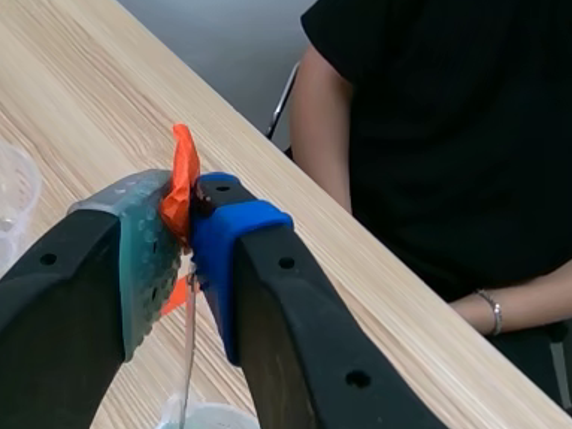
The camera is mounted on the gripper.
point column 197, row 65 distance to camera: 1.033 meters
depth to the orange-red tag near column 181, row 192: 0.123 meters
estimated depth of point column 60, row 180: 0.537 meters
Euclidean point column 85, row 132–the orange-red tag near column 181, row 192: 0.499 meters
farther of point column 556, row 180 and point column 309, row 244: Point column 556, row 180
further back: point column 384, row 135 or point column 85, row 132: Point column 384, row 135
